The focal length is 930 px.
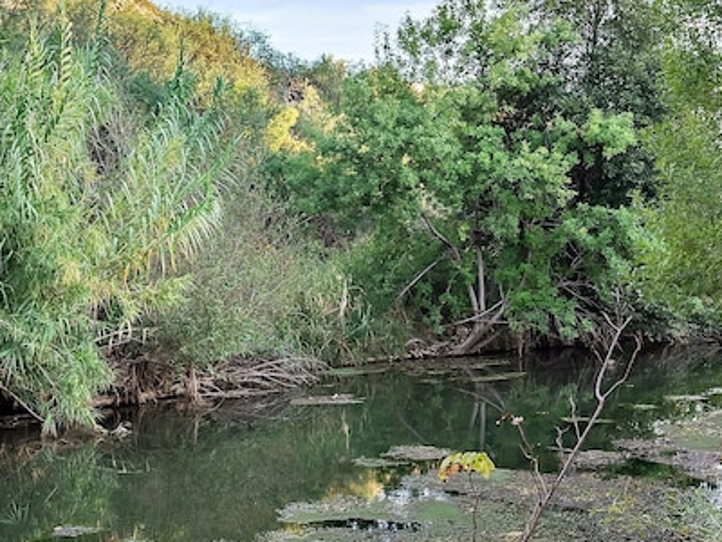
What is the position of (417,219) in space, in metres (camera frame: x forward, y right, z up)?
(16.21, 0.99, 0.90)

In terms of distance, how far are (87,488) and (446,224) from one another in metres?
9.97

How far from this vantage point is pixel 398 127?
16.1 m

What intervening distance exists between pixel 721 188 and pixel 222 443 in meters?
5.70

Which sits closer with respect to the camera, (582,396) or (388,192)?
(582,396)

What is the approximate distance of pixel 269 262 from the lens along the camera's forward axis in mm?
12904

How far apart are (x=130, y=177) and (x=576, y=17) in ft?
34.4

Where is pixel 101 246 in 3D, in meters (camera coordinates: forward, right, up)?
(9.32, -2.61, 0.25)

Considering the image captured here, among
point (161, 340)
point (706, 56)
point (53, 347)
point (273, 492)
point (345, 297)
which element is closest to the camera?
point (706, 56)

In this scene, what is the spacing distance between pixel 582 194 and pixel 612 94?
6.24 ft

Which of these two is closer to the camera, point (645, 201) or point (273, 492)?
point (273, 492)

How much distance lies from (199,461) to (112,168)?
13.0 ft

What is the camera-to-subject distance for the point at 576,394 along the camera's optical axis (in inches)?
501

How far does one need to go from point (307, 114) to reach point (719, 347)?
48.5 feet

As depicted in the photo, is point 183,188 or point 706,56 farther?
point 183,188

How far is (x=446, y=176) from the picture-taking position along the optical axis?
15.9 meters

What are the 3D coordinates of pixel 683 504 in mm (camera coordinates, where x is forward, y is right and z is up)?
(6645, 2314, -1679)

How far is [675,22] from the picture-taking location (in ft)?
22.2

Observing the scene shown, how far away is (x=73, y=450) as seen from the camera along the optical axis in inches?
370

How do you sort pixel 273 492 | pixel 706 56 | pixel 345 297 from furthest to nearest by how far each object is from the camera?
pixel 345 297 > pixel 273 492 > pixel 706 56

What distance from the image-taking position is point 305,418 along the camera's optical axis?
36.9 feet

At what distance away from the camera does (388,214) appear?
53.6 feet

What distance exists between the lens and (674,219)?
6.72 metres
